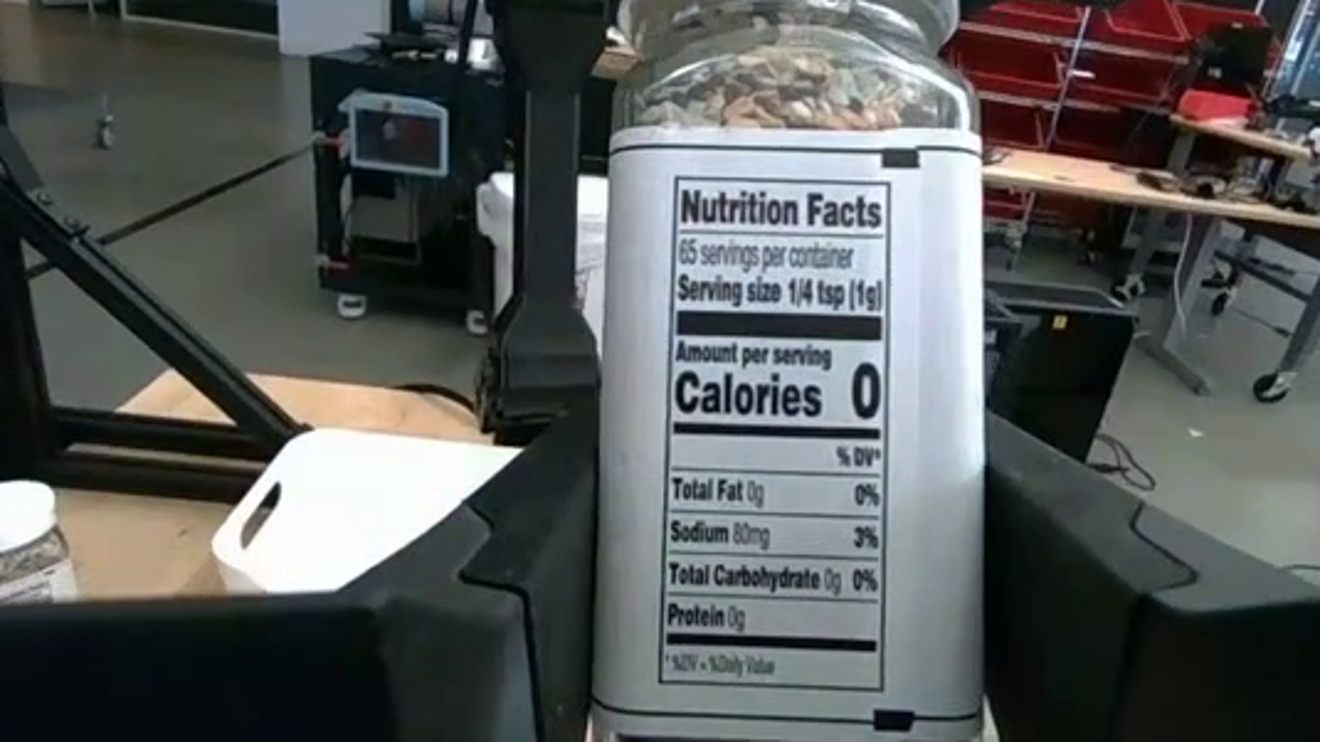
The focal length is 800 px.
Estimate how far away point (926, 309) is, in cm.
8.4
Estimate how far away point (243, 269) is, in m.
2.930
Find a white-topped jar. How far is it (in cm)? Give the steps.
Pixel: (790, 491)
Edges: (607, 296), (979, 299)
Size in pixels = sqrt((979 - 607)^2 + (299 - 296)^2) = 372 px
Real size: about 4.1 cm
Distance from the camera = focal length * real size / size in pixels = 800 * 4.1 / 372 = 8.8 cm
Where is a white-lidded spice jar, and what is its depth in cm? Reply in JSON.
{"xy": [1, 536], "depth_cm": 39.4}
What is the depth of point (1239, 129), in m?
3.486
